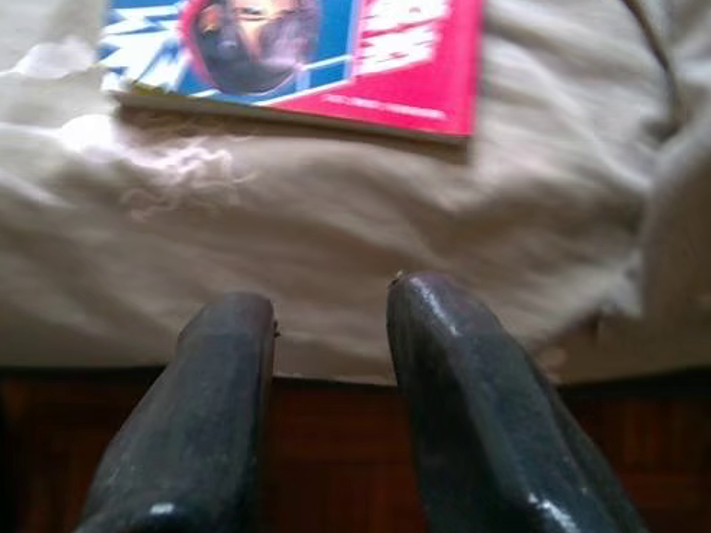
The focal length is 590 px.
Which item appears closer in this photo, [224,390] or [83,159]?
[224,390]

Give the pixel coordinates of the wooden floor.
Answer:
(330, 513)

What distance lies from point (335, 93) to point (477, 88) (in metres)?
0.058

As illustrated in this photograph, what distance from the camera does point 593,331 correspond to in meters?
0.263

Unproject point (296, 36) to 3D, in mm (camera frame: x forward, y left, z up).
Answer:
(232, 24, 93)

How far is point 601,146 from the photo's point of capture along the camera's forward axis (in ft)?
0.783

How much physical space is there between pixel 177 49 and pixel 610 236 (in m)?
0.192

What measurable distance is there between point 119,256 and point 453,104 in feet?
0.497

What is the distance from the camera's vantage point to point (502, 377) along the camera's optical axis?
0.220 ft

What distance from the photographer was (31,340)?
0.258 m

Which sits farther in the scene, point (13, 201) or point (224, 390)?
point (13, 201)

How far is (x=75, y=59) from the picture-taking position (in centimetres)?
22.5

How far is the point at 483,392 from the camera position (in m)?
0.065

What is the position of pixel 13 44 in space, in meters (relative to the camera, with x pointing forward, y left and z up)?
(0.223, 0.139, 0.090)

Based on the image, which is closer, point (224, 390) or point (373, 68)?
point (224, 390)

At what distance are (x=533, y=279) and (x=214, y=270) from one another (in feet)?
0.450

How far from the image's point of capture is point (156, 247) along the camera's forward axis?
238mm

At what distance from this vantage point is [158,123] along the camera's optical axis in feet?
0.739
